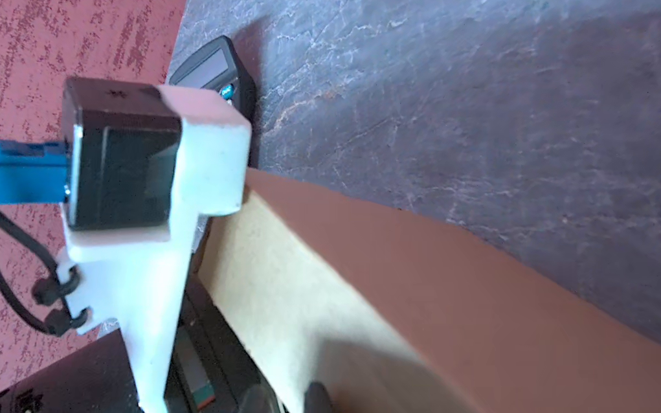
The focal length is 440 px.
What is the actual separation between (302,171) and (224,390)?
212mm

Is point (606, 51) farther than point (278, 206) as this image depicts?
Yes

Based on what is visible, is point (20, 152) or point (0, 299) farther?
point (0, 299)

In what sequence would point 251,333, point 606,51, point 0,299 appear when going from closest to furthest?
point 251,333
point 606,51
point 0,299

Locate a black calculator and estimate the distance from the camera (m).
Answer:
(213, 68), 0.401 m

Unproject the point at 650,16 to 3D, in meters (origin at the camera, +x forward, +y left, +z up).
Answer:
(0.191, -0.131, 0.075)

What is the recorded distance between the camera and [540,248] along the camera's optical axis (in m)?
0.208

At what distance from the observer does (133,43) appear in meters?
0.608

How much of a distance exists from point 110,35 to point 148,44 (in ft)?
0.186

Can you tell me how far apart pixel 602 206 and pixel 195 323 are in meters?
0.167

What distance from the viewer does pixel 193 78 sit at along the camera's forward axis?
425 millimetres

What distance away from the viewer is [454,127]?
247mm

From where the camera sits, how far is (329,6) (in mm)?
346

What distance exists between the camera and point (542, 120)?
8.48 inches

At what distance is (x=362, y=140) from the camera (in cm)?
29.5

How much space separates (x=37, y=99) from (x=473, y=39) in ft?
1.832

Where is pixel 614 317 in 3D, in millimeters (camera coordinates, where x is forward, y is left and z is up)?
(186, -107, -38)

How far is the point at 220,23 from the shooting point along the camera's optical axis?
19.23 inches
